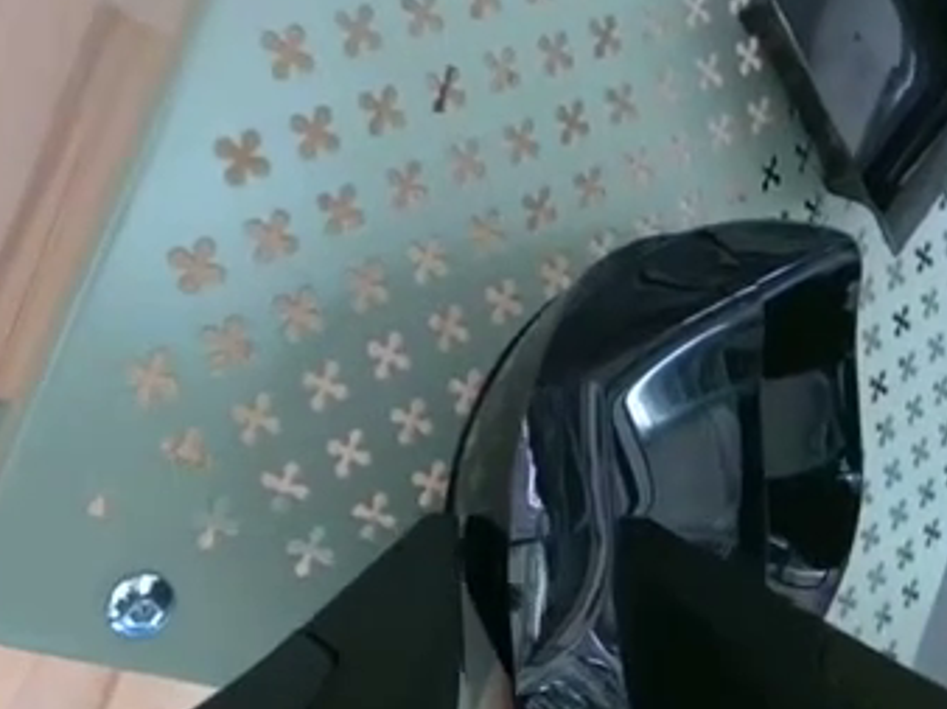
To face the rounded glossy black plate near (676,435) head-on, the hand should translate 1.8 centimeters to the right and 1.1 centimeters up.
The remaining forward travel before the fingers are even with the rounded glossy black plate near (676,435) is 1.3 centimeters.
